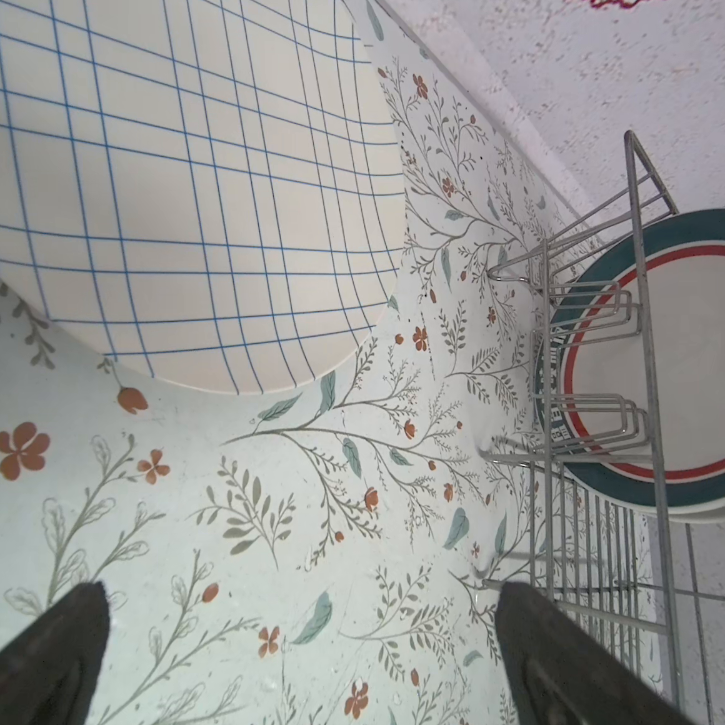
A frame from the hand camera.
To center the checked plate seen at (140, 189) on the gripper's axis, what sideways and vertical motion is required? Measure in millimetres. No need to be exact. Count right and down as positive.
(-68, -71)
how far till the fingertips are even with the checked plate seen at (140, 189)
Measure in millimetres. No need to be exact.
120
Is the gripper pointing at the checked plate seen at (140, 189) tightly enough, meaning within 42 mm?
No
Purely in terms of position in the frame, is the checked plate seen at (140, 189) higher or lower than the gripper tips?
Higher
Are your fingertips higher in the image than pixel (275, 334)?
No
